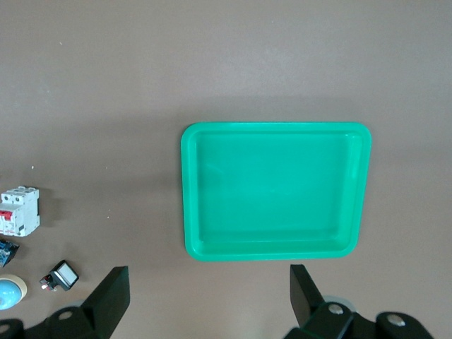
Prompt: Exercise: find the lateral displacement from the fingertips to the breaker at pixel [19, 210]. Round it. Write numbers in words.
Response: left: thirty-three centimetres

Prompt: The breaker at pixel [19, 210]: how far in front of the fingers, along the direction the hand points? Round it. Write numbers in words.
Response: twenty-nine centimetres

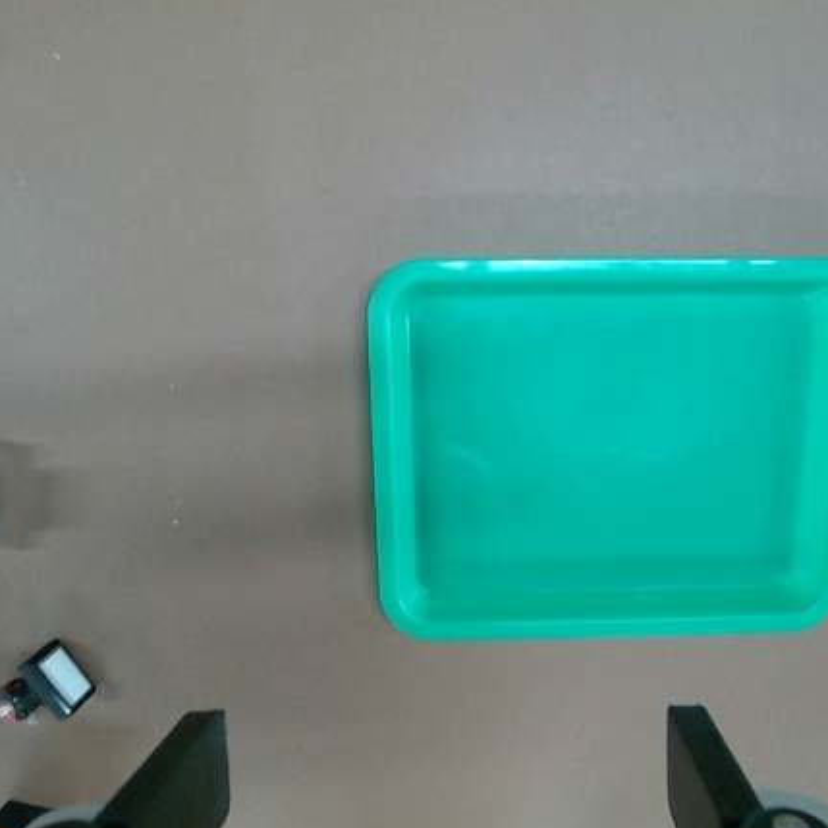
Prompt: Exercise: find the lateral displacement from the fingertips to the green tray at pixel [618, 448]. Round it. Write numbers in words.
Response: right: ten centimetres

Prompt: The green tray at pixel [618, 448]: how far in front of the fingers, along the direction the hand points? Round it. Write numbers in words.
Response: thirty-seven centimetres

